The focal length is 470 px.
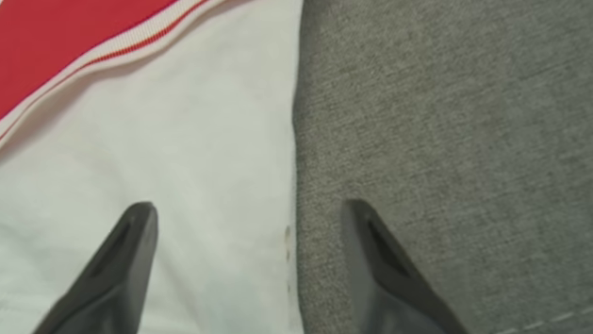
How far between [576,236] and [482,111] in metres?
0.034

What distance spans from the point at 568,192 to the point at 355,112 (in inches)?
2.03

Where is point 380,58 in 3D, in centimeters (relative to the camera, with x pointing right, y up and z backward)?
(2.3, 2.9, -13.2)

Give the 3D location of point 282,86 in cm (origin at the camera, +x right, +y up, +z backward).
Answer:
(-0.4, 2.2, -13.1)

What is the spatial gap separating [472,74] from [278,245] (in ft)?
0.213

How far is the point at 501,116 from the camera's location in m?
0.119

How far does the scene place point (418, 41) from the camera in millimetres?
131

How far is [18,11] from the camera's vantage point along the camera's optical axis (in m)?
0.183

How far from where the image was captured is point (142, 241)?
93 mm

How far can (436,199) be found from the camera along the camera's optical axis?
0.116 meters

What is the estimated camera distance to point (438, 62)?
0.127 metres

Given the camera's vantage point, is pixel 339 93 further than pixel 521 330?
Yes

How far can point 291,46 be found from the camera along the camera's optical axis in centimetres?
13.3

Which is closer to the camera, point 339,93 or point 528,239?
point 528,239

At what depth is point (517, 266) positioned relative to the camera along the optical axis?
109 mm

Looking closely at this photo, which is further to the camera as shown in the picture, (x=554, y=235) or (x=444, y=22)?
(x=444, y=22)

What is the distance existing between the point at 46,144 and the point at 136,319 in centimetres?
8.8

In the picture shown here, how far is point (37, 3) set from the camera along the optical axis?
18.2 centimetres

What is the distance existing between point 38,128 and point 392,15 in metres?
0.119

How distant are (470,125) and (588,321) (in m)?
0.049

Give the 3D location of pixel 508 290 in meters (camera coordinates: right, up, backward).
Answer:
(0.046, -0.027, -0.108)
